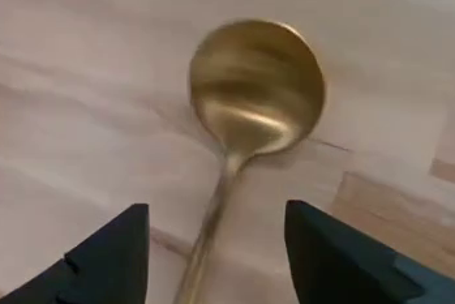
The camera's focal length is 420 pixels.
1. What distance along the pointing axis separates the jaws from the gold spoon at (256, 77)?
Around 2.6 cm.
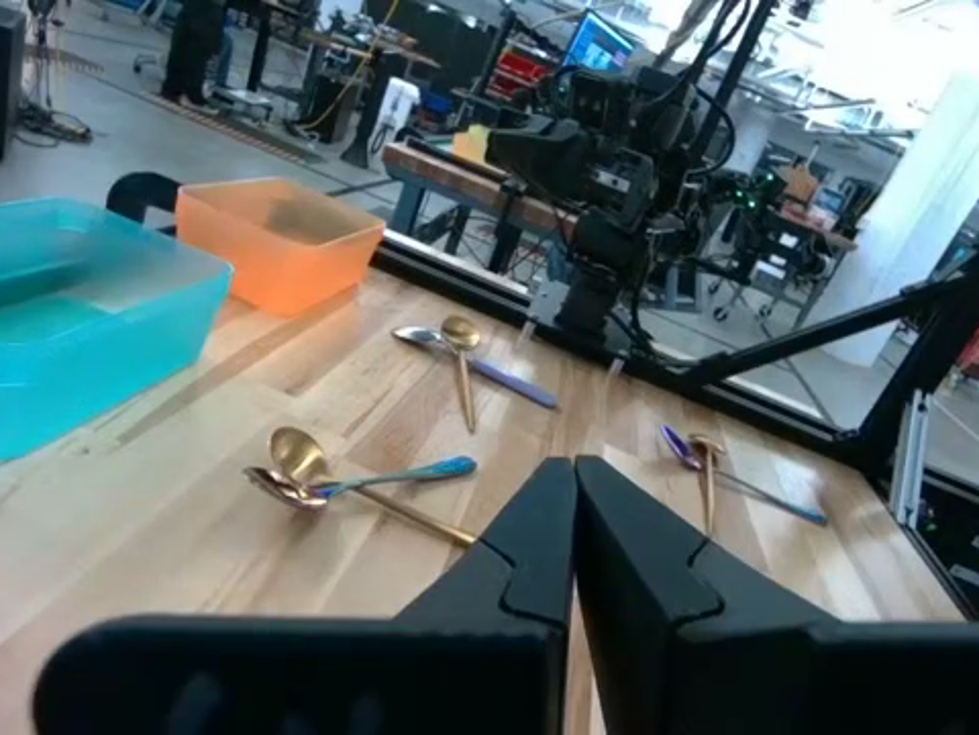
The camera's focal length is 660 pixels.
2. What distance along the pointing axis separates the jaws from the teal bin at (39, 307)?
Around 31.3 cm.
